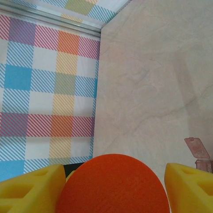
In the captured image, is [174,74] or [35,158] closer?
[174,74]

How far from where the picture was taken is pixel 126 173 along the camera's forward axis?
8.5 centimetres

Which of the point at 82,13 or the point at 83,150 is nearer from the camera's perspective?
the point at 82,13

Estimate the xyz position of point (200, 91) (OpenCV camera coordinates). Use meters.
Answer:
(0.166, -0.027, 0.302)

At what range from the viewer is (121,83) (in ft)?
1.818

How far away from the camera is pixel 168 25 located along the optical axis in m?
0.383

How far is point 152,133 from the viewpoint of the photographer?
1.323 ft

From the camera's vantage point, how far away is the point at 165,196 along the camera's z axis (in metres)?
0.079

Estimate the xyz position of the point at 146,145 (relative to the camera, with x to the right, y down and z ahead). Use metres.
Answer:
(0.097, 0.094, 0.421)

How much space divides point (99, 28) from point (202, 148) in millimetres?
669

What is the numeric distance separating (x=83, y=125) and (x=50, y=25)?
0.433m

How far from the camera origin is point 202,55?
303 mm

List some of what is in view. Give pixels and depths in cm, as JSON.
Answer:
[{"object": "cap", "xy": [112, 184], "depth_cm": 8.2}]

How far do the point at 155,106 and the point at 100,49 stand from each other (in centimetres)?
42.6

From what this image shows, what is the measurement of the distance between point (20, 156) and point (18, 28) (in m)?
0.477

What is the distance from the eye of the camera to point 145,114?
1.424ft

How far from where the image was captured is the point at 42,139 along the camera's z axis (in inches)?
27.26
